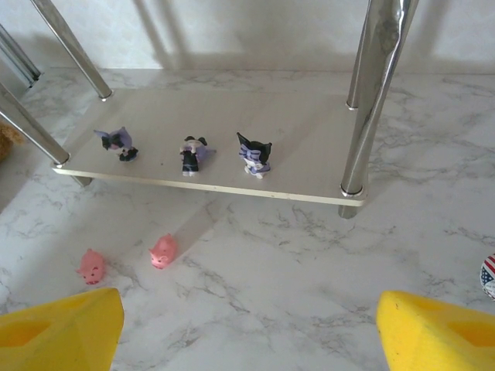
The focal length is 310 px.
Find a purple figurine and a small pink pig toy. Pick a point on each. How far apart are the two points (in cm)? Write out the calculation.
Purple figurine: at (117, 141), depth: about 43.6 cm
Small pink pig toy: at (91, 270), depth: about 43.1 cm
Gap in the image plane: about 18.8 cm
Depth gap = 43.6 - 43.1 = 0.5 cm
Total distance = sqrt(gap in the image plane^2 + depth gap^2) = sqrt(18.8^2 + 0.5^2) = 18.8 cm
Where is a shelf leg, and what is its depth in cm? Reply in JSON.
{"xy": [389, 17], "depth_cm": 21.0}
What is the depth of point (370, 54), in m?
0.24
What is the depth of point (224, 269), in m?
0.43
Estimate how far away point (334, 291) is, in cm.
39.3
